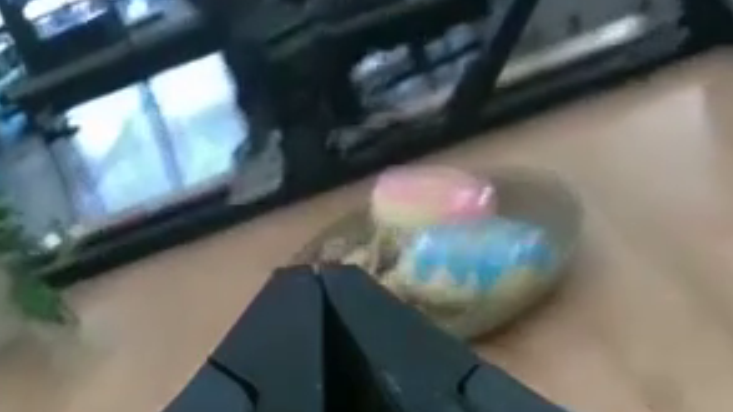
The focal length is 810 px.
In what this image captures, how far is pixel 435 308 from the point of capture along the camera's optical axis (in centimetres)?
44.9

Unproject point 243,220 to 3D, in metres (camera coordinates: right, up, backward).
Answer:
(-0.111, -0.013, -0.710)

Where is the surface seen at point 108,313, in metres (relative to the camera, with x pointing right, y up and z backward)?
(-0.207, -0.086, -0.631)

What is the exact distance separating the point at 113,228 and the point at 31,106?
471 mm

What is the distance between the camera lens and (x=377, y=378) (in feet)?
0.249

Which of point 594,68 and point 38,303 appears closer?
point 38,303

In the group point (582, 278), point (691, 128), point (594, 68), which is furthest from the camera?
point (594, 68)

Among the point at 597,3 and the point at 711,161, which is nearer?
the point at 711,161

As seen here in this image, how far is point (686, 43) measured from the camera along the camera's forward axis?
2.294 feet

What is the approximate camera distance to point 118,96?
1.167 meters

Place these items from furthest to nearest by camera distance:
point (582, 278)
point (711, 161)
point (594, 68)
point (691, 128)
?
point (594, 68), point (691, 128), point (711, 161), point (582, 278)

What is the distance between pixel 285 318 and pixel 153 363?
478 mm

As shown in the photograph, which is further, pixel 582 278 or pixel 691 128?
pixel 691 128

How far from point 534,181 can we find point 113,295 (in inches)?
13.82

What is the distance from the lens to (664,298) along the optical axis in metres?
0.428

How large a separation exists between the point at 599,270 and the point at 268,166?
1.168 ft

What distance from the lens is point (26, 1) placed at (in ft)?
3.545

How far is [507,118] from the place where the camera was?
0.705 metres

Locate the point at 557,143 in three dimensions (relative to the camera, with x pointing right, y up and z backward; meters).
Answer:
(0.140, 0.048, -0.636)

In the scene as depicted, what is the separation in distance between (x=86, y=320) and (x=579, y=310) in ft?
1.257

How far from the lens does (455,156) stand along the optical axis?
0.684 m

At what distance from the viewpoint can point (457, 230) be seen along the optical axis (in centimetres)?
46.9

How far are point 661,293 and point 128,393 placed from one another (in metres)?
0.315
